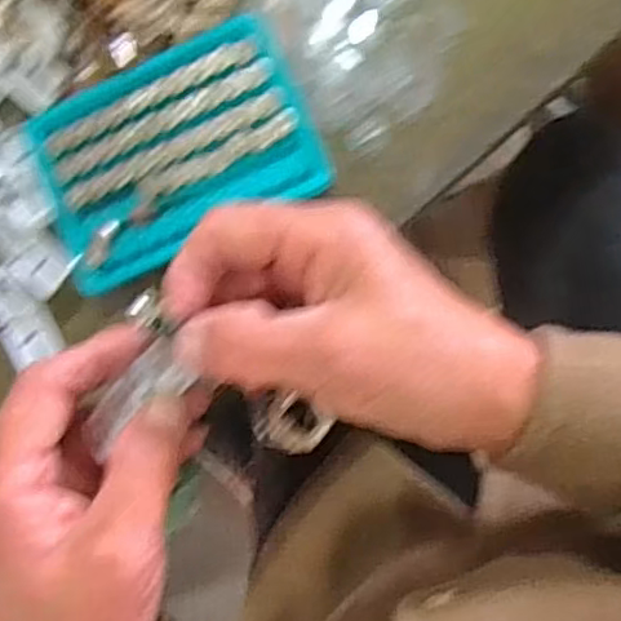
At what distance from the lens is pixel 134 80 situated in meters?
0.38

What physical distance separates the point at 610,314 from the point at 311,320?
0.23 metres

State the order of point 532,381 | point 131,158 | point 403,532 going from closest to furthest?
point 532,381
point 131,158
point 403,532

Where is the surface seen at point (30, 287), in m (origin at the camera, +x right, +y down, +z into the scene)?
(-0.135, -0.011, 0.372)

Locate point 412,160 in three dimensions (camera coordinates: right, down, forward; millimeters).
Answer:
(49, -72, 365)

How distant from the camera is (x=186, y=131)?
1.203 feet

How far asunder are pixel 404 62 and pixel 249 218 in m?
0.17

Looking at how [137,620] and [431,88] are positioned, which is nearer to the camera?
[137,620]

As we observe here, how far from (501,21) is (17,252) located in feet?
0.85

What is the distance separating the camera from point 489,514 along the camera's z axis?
0.37 metres

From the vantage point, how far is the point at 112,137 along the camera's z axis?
0.37m

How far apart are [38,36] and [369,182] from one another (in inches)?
7.11

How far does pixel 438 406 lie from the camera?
9.31 inches

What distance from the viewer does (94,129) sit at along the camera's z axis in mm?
373

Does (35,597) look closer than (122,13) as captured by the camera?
Yes

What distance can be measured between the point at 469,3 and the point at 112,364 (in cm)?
24.4

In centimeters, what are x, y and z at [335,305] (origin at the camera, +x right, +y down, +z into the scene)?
(0.8, -0.2, 24.2)

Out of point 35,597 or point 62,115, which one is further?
point 62,115

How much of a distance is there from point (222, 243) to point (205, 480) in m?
0.69

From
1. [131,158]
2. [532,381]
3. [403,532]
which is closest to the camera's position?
[532,381]

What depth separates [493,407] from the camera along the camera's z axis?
0.24 metres

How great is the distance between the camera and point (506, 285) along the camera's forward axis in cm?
47.1

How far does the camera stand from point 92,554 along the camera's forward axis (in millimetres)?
239
